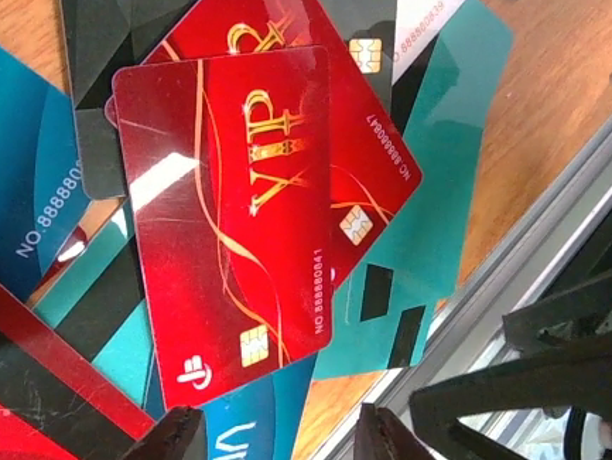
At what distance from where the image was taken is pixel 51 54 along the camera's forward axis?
100 millimetres

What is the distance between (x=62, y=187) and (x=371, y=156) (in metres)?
0.083

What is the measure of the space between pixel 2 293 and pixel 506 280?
207mm

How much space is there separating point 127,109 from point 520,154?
15.6 centimetres

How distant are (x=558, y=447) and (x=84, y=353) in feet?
0.886

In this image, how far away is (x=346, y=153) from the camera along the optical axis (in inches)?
5.89

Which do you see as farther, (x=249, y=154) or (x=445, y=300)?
(x=445, y=300)

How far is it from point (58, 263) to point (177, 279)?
0.090 ft

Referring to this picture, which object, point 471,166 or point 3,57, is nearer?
point 3,57

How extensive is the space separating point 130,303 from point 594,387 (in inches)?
4.03

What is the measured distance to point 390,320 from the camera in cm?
18.6

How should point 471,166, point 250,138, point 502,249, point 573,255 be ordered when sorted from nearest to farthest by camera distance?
1. point 250,138
2. point 471,166
3. point 502,249
4. point 573,255

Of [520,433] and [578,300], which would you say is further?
[520,433]

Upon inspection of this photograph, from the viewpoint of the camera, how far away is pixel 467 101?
0.181 meters

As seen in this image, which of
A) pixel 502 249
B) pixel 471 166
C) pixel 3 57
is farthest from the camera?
pixel 502 249

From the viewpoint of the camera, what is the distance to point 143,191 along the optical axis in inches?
4.59

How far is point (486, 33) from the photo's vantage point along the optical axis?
0.585 ft

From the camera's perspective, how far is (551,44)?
0.676 ft

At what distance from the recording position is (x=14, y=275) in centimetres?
10.5

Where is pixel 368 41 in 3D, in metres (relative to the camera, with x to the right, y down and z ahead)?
(0.016, -0.049, 0.145)

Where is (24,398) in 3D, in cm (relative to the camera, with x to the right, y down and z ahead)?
(-5.9, 3.5, 11.2)

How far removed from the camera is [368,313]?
0.178m

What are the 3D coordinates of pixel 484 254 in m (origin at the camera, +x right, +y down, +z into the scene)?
(0.068, 0.009, 0.216)
